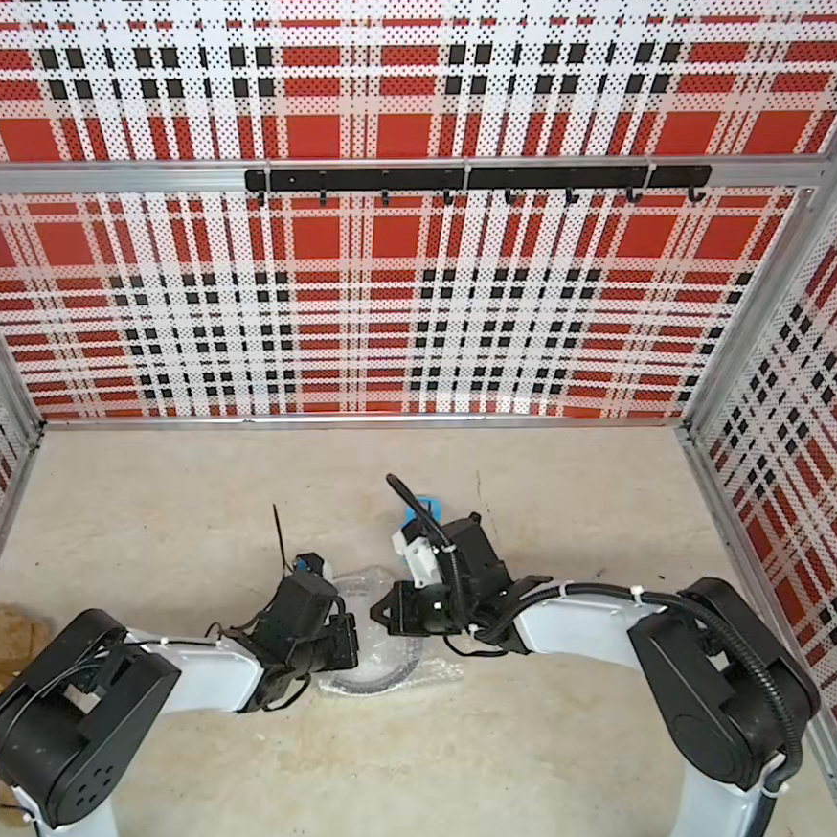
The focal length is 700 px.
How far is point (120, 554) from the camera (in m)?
1.073
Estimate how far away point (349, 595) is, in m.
0.988
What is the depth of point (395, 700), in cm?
91.1
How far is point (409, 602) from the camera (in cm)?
85.9
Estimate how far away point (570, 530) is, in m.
1.105
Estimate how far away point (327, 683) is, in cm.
90.0
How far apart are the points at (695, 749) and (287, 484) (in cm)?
74.5
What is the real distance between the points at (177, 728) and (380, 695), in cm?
26.2
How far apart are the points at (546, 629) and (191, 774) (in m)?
0.475
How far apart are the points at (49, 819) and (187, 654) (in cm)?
15.5
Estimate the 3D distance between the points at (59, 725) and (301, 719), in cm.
45.6
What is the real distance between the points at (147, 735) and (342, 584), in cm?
50.4
